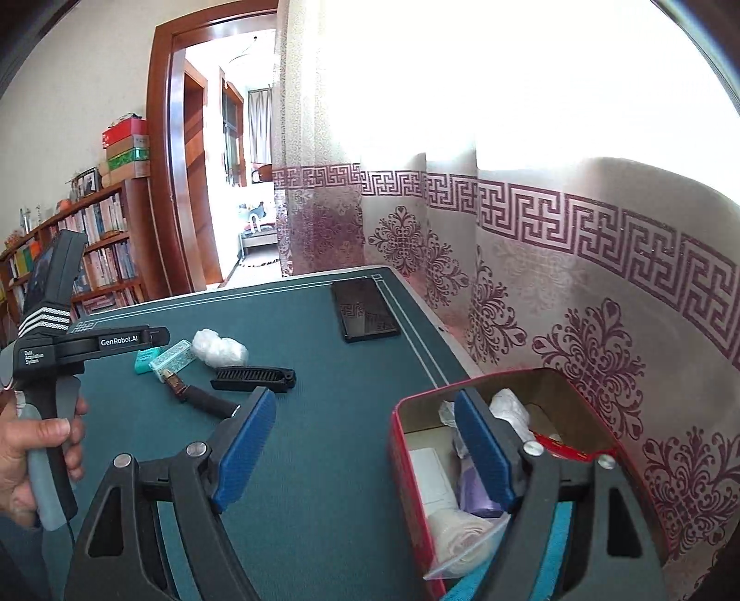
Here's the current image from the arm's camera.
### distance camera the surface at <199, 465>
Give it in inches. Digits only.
2.4

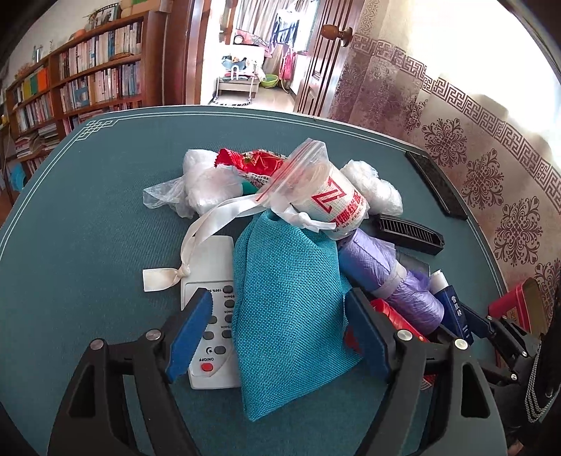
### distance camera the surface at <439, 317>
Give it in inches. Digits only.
5.0

